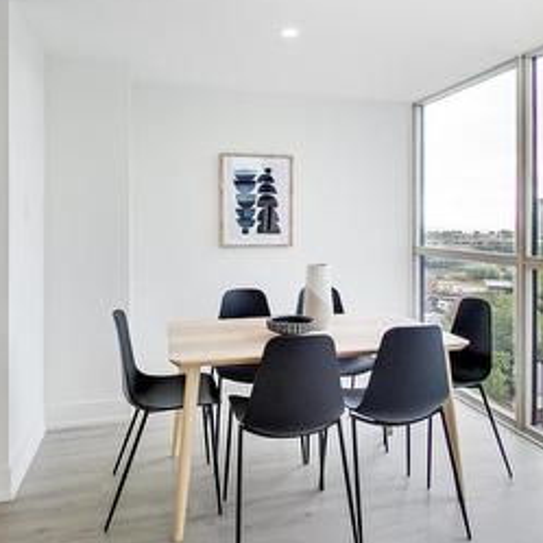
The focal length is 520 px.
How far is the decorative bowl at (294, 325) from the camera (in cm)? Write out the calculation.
Edge pixels: (266, 325), (315, 325)
True size ≈ 24.9 cm
Size in pixels = 315 - 266 = 49 px
Distance from the camera = focal length * true size / size in pixels = 520 * 24.9 / 49 = 264.2 cm
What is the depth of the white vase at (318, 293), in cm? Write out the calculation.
Edge pixels: (319, 262), (318, 330)
True size ≈ 36.4 cm
Size in pixels = sqrt((319 - 318)^2 + (330 - 262)^2) = 68 px
Distance from the camera = focal length * true size / size in pixels = 520 * 36.4 / 68 = 278.4 cm
